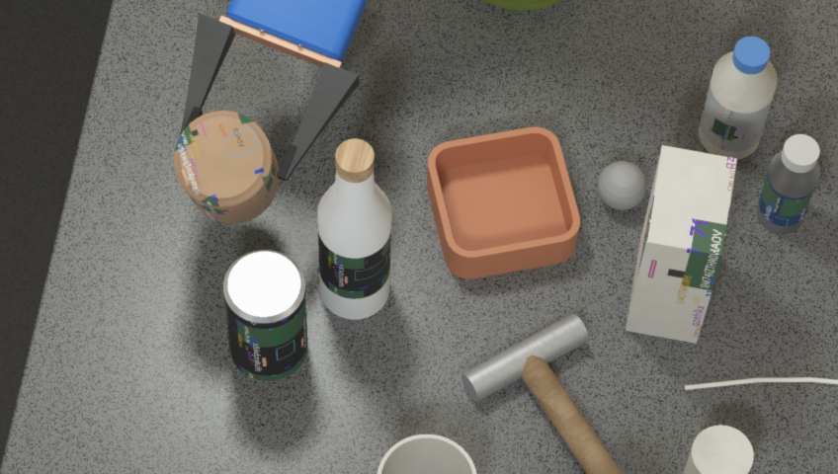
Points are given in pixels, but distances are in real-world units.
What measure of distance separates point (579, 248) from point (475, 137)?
13.2 cm

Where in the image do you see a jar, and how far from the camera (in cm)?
(226, 167), 190.5 cm

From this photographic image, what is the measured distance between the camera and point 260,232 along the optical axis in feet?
6.82

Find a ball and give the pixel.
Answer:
[622, 186]

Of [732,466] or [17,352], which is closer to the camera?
[732,466]

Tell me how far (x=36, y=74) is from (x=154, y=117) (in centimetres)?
109.0

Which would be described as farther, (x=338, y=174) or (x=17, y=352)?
(x=17, y=352)

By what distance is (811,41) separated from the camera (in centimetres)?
218.4

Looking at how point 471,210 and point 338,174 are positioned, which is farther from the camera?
point 471,210

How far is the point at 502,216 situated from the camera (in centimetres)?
208.9

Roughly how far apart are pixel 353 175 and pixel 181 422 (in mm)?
289

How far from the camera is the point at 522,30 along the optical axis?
7.159ft

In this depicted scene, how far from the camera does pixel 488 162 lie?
6.934 feet

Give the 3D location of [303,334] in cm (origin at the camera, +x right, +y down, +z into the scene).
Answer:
(-9.5, 8.0, 197.6)

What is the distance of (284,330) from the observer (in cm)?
193.0

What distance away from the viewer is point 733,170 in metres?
1.93

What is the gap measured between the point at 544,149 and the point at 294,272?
0.29 meters

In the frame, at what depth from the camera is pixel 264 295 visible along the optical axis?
6.283ft

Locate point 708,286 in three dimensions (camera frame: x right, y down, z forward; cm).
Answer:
(23.5, 4.1, 194.5)
